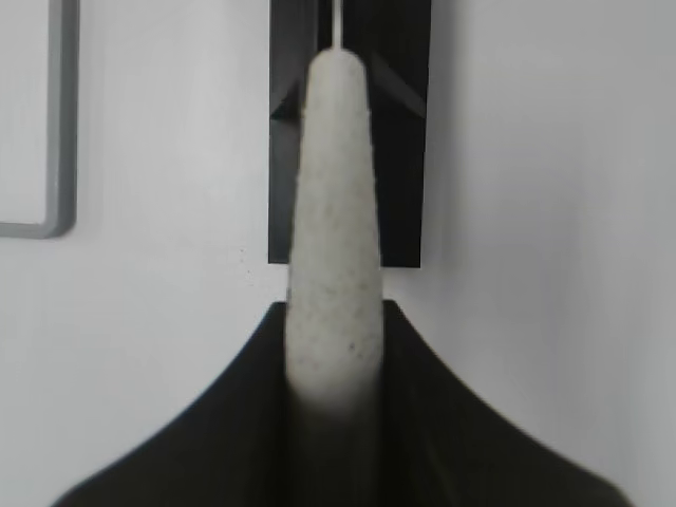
> the camera and the board at (58, 158) less than 20 centimeters apart? True or false?
false
> How far does the black stand at (401, 127) lie from the point of view of this shot in cm? Just the number.
25.7
> Find the depth of the pale speckled handle at (333, 211). Use cm. Just the number.
9.7
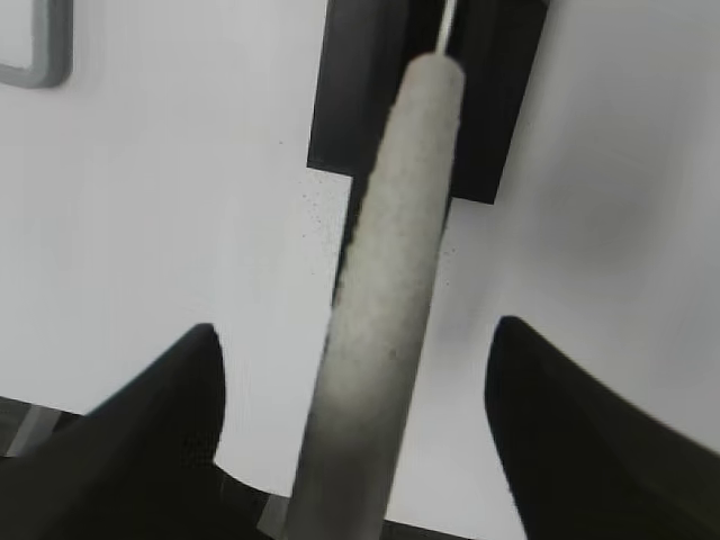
> the camera and the handle at (394, 259) less than 20 centimeters apart? True or false?
true
> How far does the spot at (699, 395) lie from the point of view of this shot in cm? Just the number.
25.5
> Find the depth of the spot at (606, 405). Use cm. Just the number.
8.5
